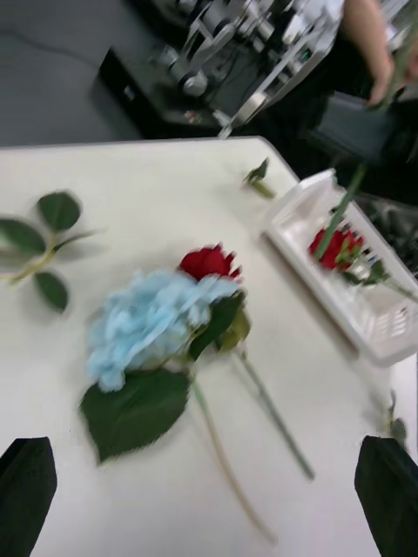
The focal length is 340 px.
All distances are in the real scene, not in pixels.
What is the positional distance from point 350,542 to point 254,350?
24.6 centimetres

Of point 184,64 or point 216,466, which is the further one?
point 184,64

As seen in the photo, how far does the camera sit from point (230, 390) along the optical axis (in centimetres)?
40.1

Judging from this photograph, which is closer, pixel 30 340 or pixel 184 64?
pixel 30 340

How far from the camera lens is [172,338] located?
0.32 metres

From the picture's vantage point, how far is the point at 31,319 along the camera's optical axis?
0.971 feet

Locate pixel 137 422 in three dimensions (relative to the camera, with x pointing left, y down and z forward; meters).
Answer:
(0.056, 0.116, 0.273)

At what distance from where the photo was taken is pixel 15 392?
0.848 ft

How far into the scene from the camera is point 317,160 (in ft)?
4.42

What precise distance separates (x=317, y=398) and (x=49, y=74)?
81.24 inches

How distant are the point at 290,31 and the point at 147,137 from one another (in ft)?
4.27

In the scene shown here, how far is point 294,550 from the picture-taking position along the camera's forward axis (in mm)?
342

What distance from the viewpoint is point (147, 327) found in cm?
30.1

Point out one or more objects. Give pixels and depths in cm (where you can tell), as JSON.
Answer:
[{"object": "red bloom", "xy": [334, 245]}, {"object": "blue flower", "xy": [148, 325], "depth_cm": 30.3}]

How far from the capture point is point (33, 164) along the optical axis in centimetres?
38.9

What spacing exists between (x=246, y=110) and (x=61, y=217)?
124.8 centimetres

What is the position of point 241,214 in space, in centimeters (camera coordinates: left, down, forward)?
(-6.6, -12.4, 65.6)

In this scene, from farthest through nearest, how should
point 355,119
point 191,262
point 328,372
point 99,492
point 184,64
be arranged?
point 184,64, point 328,372, point 191,262, point 99,492, point 355,119
